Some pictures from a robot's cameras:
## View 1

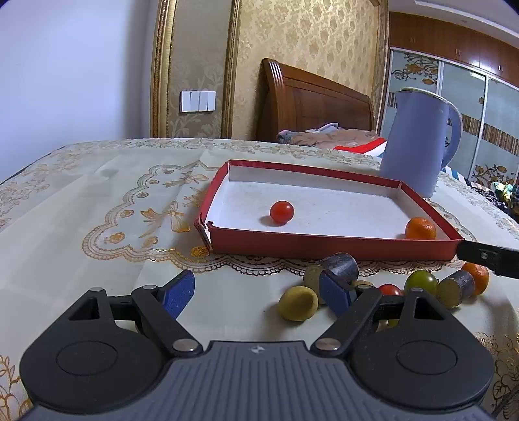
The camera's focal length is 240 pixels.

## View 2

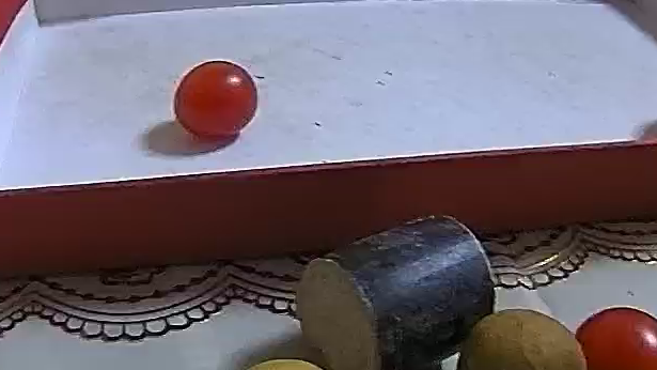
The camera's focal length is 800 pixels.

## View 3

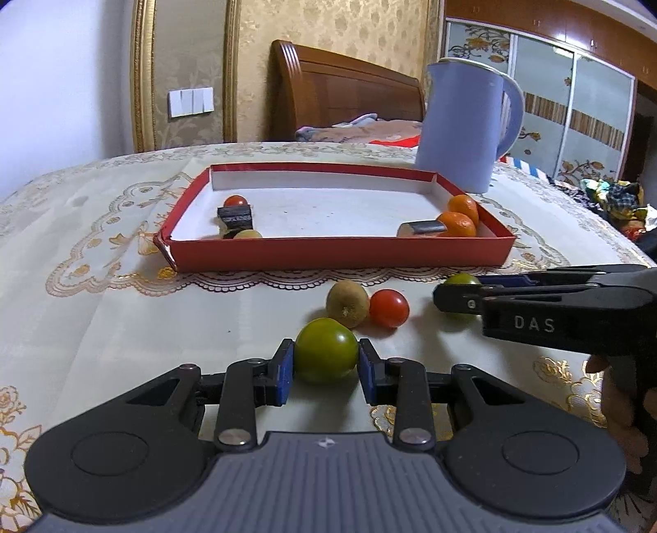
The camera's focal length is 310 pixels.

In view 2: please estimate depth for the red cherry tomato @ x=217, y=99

25.7 centimetres

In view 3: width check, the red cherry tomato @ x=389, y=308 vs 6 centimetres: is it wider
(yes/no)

no

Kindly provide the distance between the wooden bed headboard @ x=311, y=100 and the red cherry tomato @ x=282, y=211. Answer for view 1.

140.3 centimetres

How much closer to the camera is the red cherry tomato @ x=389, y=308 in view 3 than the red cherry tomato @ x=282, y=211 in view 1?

8.6 centimetres

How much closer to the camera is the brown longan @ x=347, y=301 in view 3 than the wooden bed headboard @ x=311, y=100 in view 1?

123.5 centimetres

